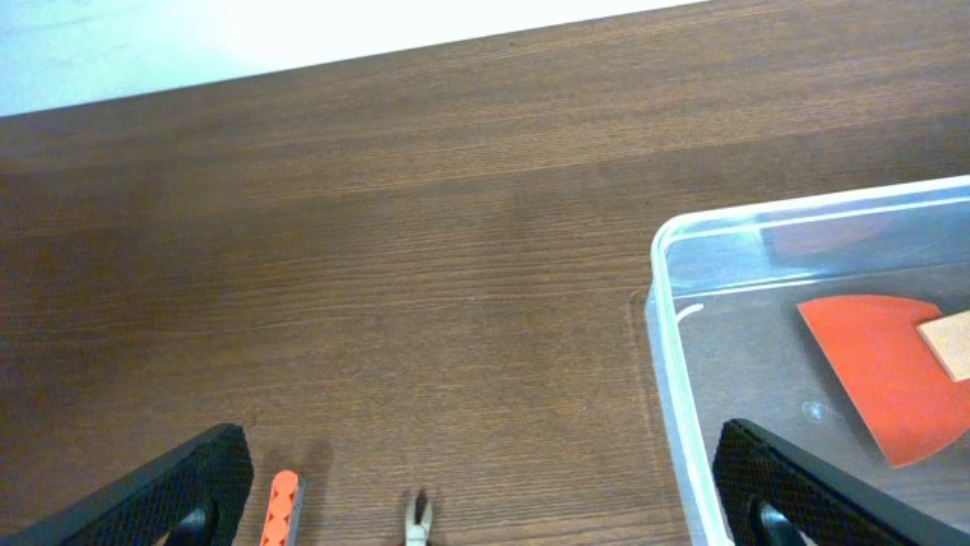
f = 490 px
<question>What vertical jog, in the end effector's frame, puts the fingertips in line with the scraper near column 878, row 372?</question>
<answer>10.7 cm down</answer>
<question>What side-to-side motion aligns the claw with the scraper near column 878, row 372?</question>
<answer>23.2 cm right</answer>
